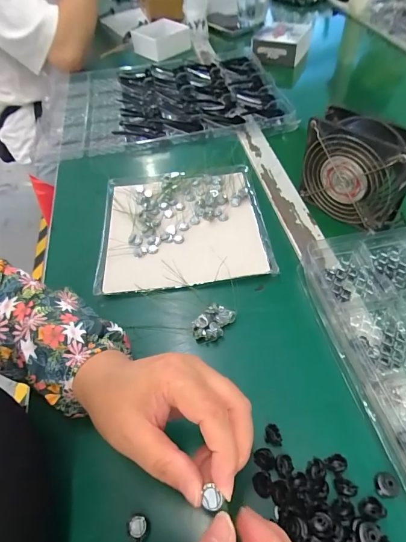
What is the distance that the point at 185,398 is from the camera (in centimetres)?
18.7

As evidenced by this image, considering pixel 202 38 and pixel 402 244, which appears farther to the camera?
pixel 202 38

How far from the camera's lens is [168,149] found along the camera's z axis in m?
0.568

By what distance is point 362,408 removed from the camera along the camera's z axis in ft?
0.940

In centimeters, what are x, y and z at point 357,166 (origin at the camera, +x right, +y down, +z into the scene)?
(17.4, -11.7, 37.7)

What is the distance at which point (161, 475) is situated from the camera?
0.603 ft

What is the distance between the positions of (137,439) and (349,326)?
22.2cm

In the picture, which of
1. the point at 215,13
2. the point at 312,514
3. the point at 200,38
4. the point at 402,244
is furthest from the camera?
the point at 215,13

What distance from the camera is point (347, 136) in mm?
364

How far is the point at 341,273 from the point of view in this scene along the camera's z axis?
0.352 metres

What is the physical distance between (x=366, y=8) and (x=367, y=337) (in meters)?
1.067

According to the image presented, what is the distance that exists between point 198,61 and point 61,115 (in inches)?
13.29

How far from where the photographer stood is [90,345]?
0.861 ft

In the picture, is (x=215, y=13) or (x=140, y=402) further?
(x=215, y=13)

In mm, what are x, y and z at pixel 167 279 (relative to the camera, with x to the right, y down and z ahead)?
(-39, 10, 368)

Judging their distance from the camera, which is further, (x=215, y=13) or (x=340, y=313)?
(x=215, y=13)

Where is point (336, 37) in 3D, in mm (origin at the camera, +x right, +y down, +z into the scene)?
(470, -822, 1182)

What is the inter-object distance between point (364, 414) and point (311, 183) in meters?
0.287

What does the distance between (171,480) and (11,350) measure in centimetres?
17.9

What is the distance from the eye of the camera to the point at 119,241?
0.413m

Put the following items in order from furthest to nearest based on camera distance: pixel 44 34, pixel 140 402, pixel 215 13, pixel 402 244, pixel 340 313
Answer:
pixel 215 13
pixel 44 34
pixel 402 244
pixel 340 313
pixel 140 402

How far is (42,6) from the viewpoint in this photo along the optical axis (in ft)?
2.366

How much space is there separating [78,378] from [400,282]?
0.318 m
